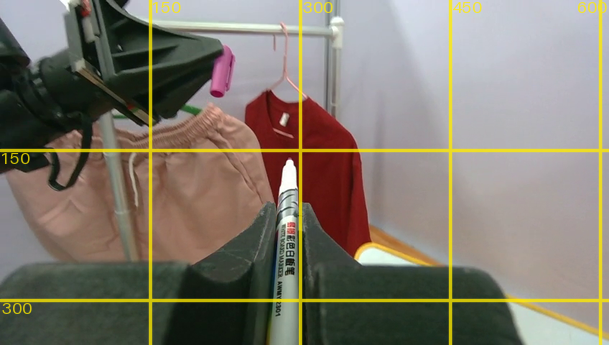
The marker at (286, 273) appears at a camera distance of 9.9 centimeters.
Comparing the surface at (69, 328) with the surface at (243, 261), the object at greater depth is the surface at (243, 261).
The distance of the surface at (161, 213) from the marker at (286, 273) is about 49.9 centimeters.
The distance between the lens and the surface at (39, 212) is 50.7 centimeters.
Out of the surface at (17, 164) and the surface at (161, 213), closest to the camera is the surface at (17, 164).
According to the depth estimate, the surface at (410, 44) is 73.3 centimeters from the camera.
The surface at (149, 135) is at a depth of 49.3 centimeters.
